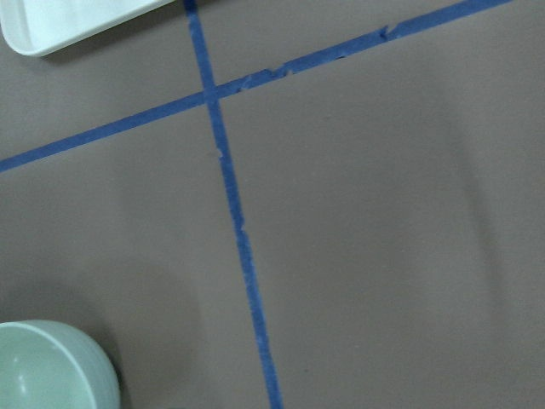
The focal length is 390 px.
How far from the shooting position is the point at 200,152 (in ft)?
0.989

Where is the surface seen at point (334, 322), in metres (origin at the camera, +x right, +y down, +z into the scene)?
(0.043, 0.084, 0.278)

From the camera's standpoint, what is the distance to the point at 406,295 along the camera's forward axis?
265mm

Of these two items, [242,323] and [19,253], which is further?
[19,253]

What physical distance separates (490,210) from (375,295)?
0.093m

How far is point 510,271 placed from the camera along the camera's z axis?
24.9 centimetres

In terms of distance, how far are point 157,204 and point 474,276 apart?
0.234 metres

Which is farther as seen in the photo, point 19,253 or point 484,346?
point 19,253

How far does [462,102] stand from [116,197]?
0.874ft

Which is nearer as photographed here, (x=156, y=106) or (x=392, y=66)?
(x=392, y=66)

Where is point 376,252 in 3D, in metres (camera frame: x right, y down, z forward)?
(0.071, 0.034, 0.270)

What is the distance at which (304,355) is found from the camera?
28.4cm

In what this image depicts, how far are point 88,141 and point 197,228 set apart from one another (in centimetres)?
12.1

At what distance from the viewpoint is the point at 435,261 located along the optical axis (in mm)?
260

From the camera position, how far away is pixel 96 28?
12.22 inches

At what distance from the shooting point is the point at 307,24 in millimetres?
278

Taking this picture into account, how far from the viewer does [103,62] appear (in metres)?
0.322

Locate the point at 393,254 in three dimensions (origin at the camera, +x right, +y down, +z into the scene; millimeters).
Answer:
(81, 35, 267)

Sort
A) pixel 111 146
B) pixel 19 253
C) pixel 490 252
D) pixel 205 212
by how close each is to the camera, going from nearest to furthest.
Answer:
1. pixel 490 252
2. pixel 205 212
3. pixel 111 146
4. pixel 19 253

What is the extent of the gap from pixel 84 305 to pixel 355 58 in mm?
291

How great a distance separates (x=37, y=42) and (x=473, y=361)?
41.3 centimetres

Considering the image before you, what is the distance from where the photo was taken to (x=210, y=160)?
30.0 cm

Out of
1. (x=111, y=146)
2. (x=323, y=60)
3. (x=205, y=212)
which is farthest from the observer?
(x=111, y=146)
